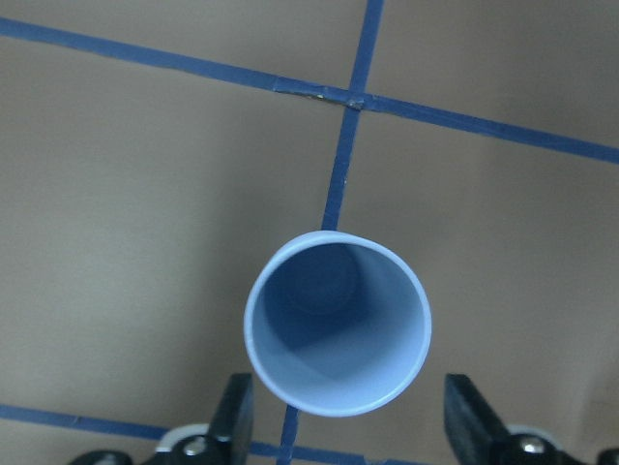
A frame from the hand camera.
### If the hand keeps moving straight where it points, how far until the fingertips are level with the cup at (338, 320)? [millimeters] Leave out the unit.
121

